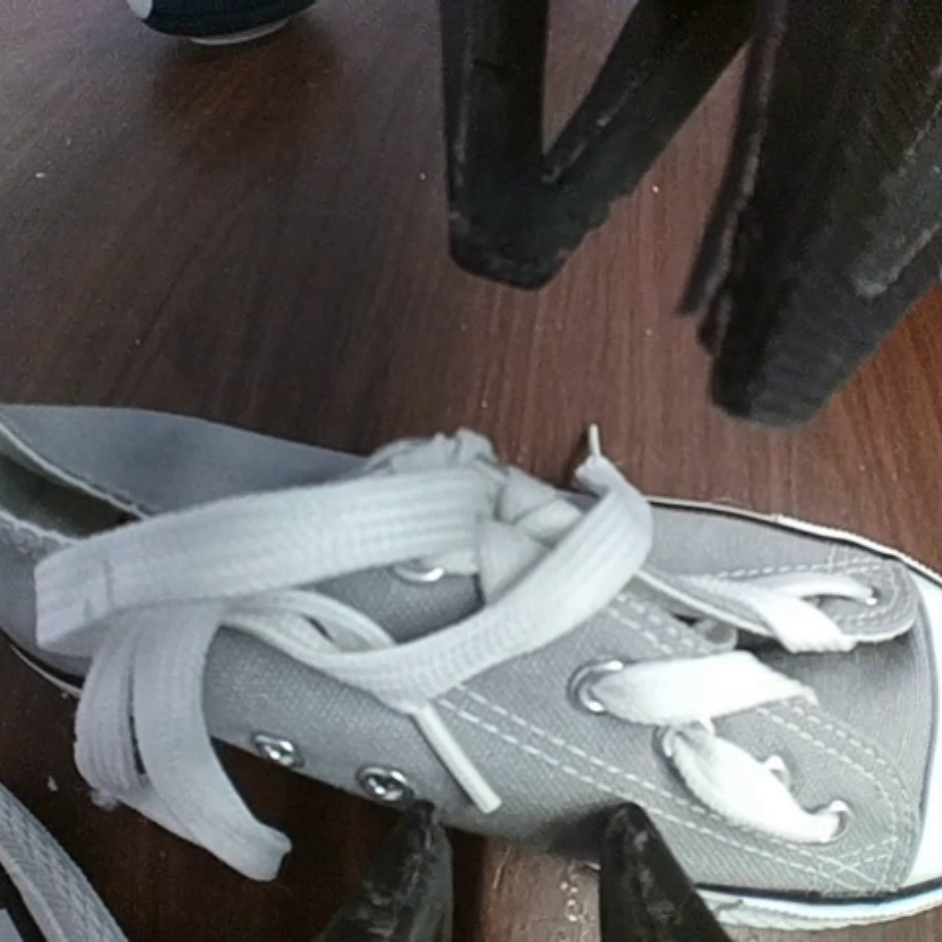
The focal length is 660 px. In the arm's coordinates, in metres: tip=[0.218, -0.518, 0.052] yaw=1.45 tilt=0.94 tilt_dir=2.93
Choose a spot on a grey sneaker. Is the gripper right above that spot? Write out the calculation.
Grey sneaker: at (2, 878)
Going straight down, the gripper lands at: (526, 832)
Offset right in the image ≈ -0.094 m
Offset up in the image ≈ -0.022 m
Image right, in the arm's axes = (cos(yaw), sin(yaw)) = (cos(1.45), sin(1.45)) = (0.121, 0.993)
Image up, in the arm's axes = (-sin(yaw), cos(yaw)) = (-0.993, 0.121)
Move = offset right × image right + offset up × image up = -0.094 × (0.121, 0.993) + (-0.022) × (-0.993, 0.121) = (0.010, -0.096) m
Target = tip + move = (0.218, -0.518) + (0.010, -0.096) = (0.228, -0.614) m
Length of the move = √(0.010² + (-0.096)²) = 0.097 m
Lined up (within 0.02 m)? 0.097 ≥ 0.02, so no
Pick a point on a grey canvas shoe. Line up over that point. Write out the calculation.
Grey canvas shoe: at (409, 623)
Going straight down, the gripper lands at: (526, 832)
Offset right in the image ≈ -0.018 m
Offset up in the image ≈ 0.027 m
Image right, in the arm's axes = (cos(yaw), sin(yaw)) = (cos(1.45), sin(1.45)) = (0.121, 0.993)
Image up, in the arm's axes = (-sin(yaw), cos(yaw)) = (-0.993, 0.121)
Move = offset right × image right + offset up × image up = -0.018 × (0.121, 0.993) + 0.027 × (-0.993, 0.121) = (-0.029, -0.015) m
Target = tip + move = (0.218, -0.518) + (-0.029, -0.015) = (0.189, -0.533) m
Length of the move = √((-0.029)² + (-0.015)²) = 0.033 m
Already lined up (within 0.02 m)? 0.033 ≥ 0.02, so no
